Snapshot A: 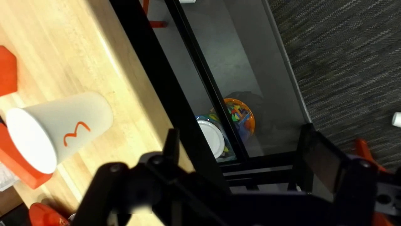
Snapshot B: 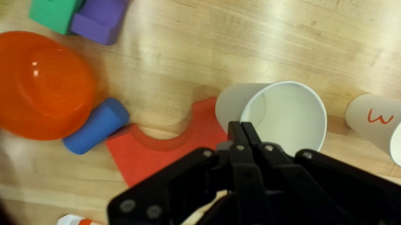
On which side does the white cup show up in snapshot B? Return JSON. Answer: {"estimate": "right"}
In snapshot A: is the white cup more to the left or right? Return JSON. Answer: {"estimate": "left"}
